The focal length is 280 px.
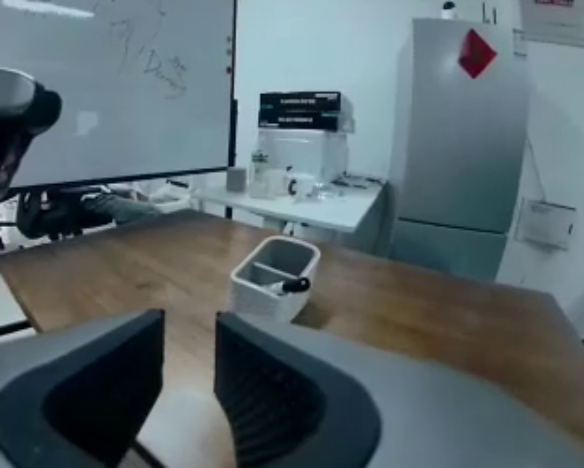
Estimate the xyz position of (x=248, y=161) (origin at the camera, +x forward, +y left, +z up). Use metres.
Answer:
(2.204, 0.334, 0.574)

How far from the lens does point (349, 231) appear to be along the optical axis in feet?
2.758

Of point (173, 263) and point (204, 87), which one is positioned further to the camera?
point (204, 87)

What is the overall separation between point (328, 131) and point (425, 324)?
2.882ft

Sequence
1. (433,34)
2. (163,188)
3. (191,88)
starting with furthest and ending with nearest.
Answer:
(163,188) > (433,34) > (191,88)

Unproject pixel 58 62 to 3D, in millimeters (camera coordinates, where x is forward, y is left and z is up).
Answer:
(485, 603, 458)

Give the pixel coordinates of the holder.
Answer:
(277,270)

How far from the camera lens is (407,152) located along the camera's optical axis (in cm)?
121.0

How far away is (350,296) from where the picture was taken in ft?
1.717

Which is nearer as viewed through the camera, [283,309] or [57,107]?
[57,107]

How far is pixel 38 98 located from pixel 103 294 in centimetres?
36.1

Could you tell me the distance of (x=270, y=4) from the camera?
178.0 cm

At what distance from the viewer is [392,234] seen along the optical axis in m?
1.353

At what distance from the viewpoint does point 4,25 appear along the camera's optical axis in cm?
32.0

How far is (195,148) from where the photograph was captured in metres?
1.043

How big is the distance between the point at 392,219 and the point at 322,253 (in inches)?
32.41

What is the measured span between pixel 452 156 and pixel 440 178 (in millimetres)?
103

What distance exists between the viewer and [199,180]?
7.808 ft
